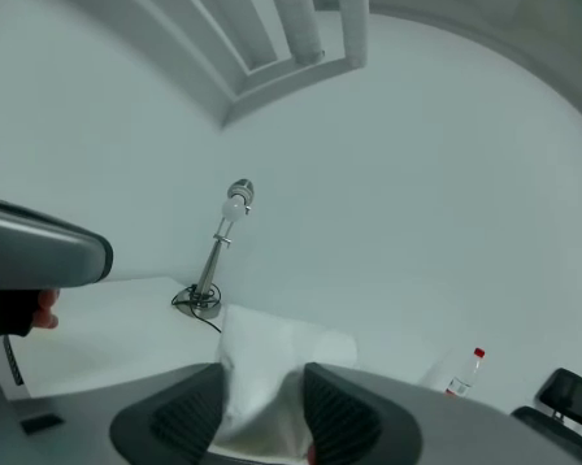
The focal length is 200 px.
[request] Checking: how far is the surface at (257,182) from my camera right now?
[reply] about 74.2 cm
[request] I'd like the distance from the camera to the surface at (248,337).
[reply] about 10.7 cm
[request] From this vantage point, how far off is the surface at (277,126)?
[reply] about 76.3 cm
[request] How far back from the lens is the surface at (298,317)?
[reply] about 62.1 cm
